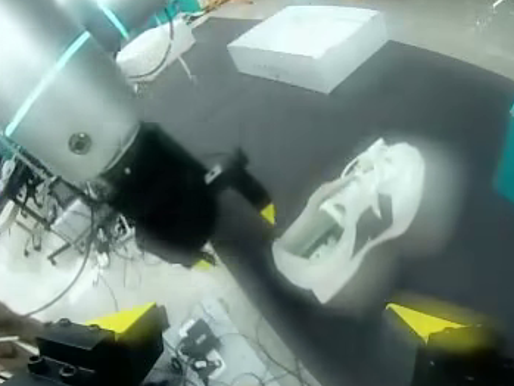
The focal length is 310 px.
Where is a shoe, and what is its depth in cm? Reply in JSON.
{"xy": [365, 208], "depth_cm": 40.2}
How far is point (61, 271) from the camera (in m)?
1.912
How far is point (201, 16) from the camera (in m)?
1.545
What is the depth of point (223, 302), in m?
1.292
